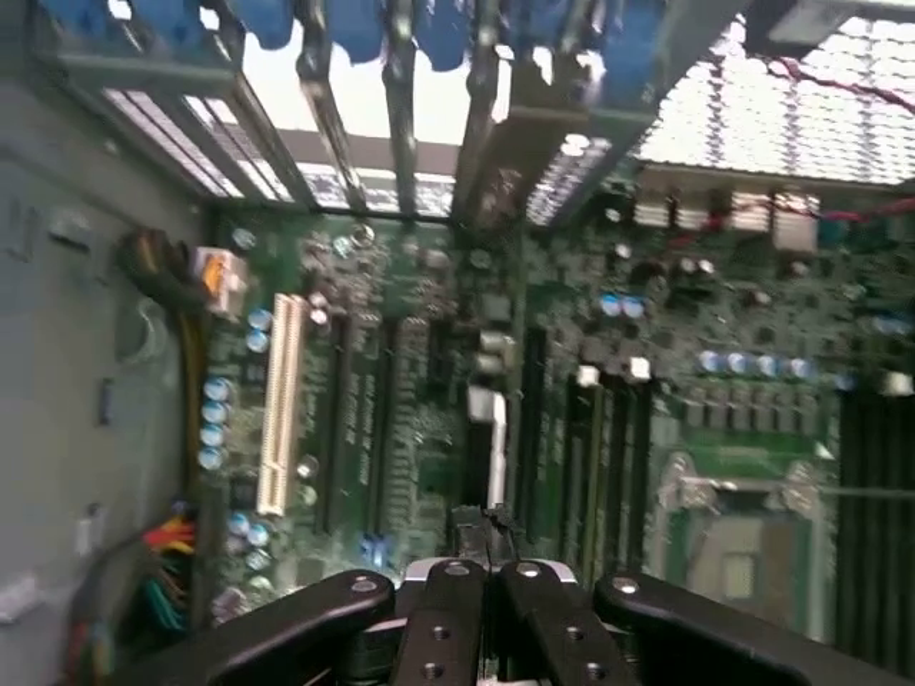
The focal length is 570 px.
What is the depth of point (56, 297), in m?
0.148
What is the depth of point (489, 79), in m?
0.134
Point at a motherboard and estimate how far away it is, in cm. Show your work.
Pixel: (626, 379)
Edges: (205, 399), (841, 414)
Apparent size = √((841 − 205)² + (414 − 399)²) = 636 px
Real size ≈ 27.4 cm
Depth = focal length × real size ÷ apparent size = 570 × 27.4 ÷ 636 = 24.6 cm
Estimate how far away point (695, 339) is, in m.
0.247
